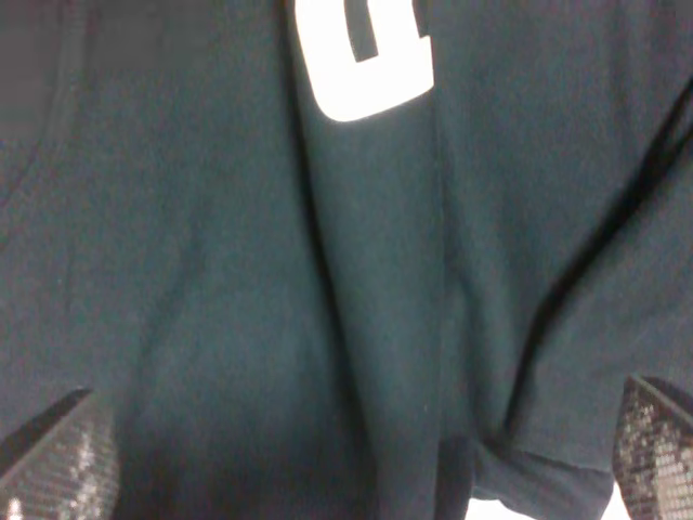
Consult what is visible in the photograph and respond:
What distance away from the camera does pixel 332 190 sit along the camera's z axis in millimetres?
202

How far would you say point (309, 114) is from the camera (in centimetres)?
19.8

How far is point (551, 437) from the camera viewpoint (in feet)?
0.859

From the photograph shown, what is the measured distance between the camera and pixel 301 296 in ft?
0.735

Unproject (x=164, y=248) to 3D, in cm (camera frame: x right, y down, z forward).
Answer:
(-5.9, -0.4, 21.0)

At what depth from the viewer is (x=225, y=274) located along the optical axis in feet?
0.711

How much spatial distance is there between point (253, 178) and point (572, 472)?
0.572 ft

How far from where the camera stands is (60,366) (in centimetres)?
21.4

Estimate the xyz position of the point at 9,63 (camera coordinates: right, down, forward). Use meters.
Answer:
(-0.095, -0.055, 0.187)

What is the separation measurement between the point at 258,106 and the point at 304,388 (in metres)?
0.098

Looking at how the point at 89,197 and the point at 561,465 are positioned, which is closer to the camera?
the point at 89,197

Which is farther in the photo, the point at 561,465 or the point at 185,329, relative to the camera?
the point at 561,465

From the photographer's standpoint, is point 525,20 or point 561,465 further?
point 561,465

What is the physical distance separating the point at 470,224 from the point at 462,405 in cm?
7.0

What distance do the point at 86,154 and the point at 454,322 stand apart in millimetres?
135

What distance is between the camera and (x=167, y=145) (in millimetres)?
202

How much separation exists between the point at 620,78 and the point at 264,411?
0.552 ft

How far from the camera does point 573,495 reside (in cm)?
27.2

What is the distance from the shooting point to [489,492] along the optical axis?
26.2 centimetres

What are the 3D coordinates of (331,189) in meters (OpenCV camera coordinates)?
(-0.005, -0.022, 0.202)

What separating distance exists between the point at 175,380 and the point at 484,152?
12.9 cm
